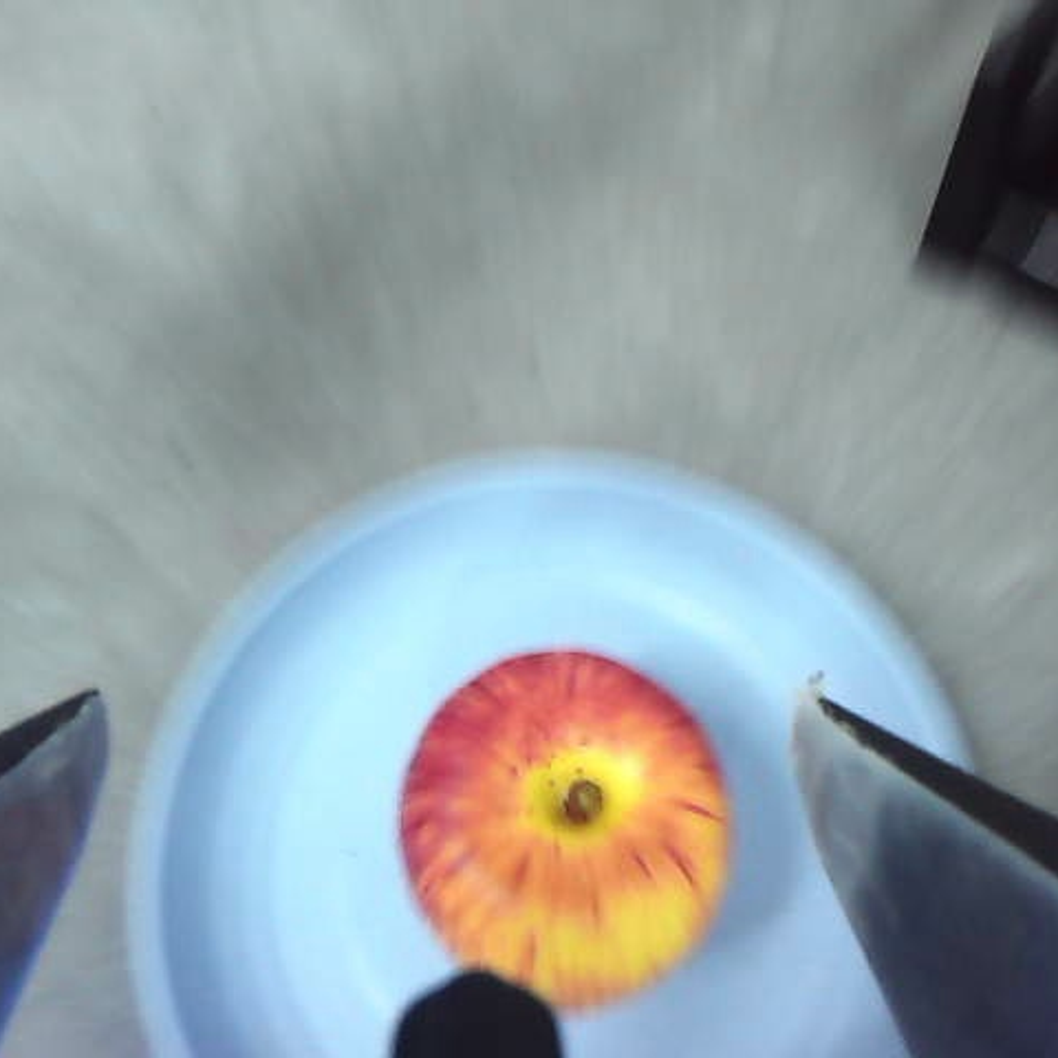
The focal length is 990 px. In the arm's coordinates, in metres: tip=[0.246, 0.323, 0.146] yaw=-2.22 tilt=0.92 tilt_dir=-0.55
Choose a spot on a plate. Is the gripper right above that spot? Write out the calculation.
Plate: pixel (281, 931)
Going straight down, the gripper lands at: (506, 856)
Gap right in the image ≈ -0.064 m
Gap up in the image ≈ -0.003 m
Image right, in the arm's axes = (cos(yaw), sin(yaw)) = (cos(-2.22), sin(-2.22)) = (-0.605, -0.797)
Image up, in the arm's axes = (-sin(yaw), cos(yaw)) = (0.797, -0.605)
Move = gap right × image right + gap up × image up = -0.064 × (-0.605, -0.797) + (-0.003) × (0.797, -0.605) = (0.036, 0.053) m
New position = tip + move = (0.246, 0.323) + (0.036, 0.053) = (0.282, 0.376) m
Distance to move = √(0.036² + 0.053²) = 0.064 m
Lined up (within 0.02 m)? 0.064 ≥ 0.02, so no
